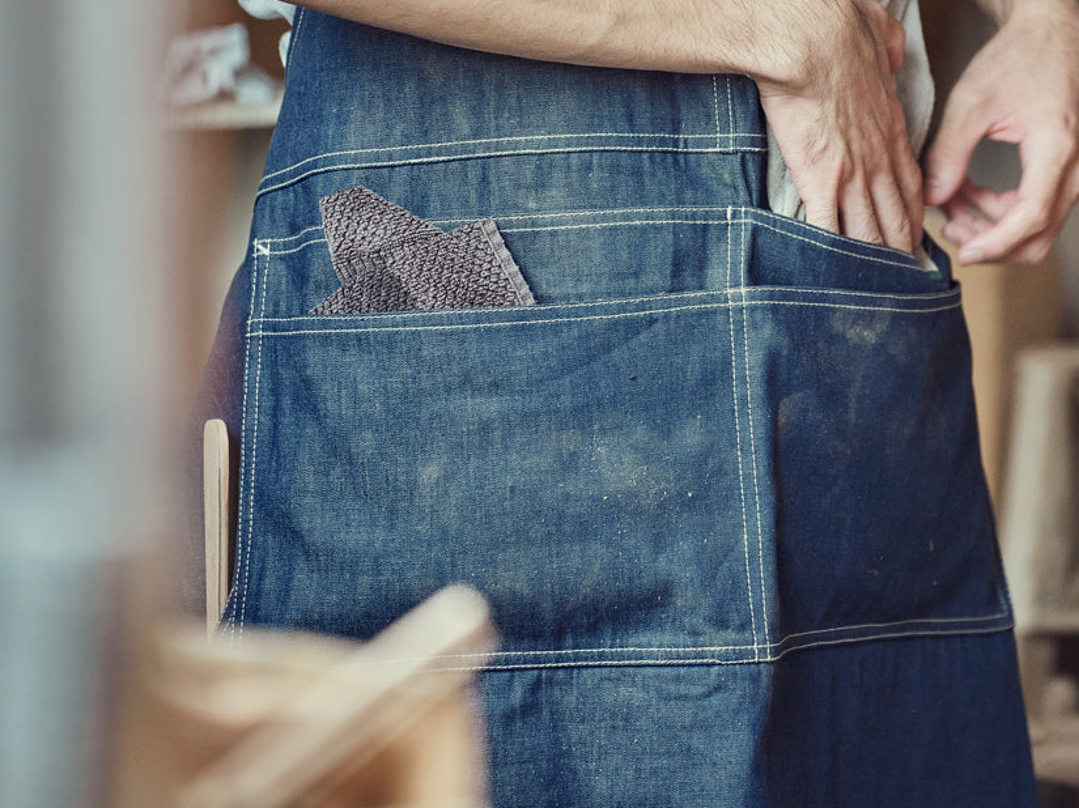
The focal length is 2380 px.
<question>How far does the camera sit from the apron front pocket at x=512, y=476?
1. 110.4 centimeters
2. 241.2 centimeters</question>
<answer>1</answer>
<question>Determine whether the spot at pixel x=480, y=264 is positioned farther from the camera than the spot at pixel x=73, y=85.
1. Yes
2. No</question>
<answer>1</answer>
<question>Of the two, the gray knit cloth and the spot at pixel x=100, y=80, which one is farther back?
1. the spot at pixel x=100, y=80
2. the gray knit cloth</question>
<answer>2</answer>
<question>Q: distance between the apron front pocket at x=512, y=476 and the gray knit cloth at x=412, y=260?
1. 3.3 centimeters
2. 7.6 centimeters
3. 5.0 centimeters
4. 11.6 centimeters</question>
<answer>4</answer>
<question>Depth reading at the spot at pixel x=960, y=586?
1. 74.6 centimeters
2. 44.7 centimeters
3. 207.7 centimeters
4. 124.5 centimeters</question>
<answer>4</answer>
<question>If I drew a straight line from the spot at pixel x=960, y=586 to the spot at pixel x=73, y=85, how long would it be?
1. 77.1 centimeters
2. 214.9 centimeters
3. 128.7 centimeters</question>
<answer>1</answer>
